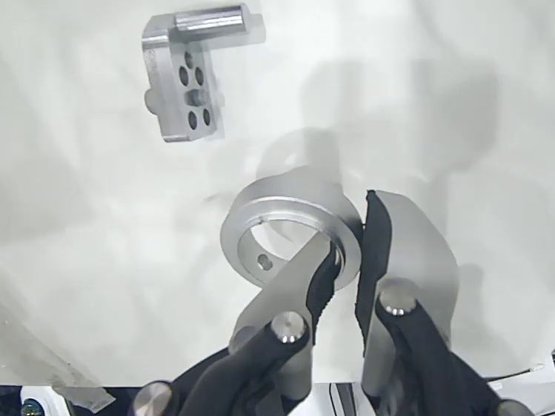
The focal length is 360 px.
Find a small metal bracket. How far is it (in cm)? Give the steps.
Location: (181, 98)
Opposite edges: (193, 10), (200, 138)
Apparent span = √((200 − 193)² + (138 − 10)²) = 128 px
Real span ≈ 4.2 cm
Depth = focal length × real span ÷ apparent span = 360 × 4.2 ÷ 128 = 11.8 cm
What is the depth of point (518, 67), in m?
0.122
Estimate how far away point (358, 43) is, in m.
0.126
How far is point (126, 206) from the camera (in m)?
0.160
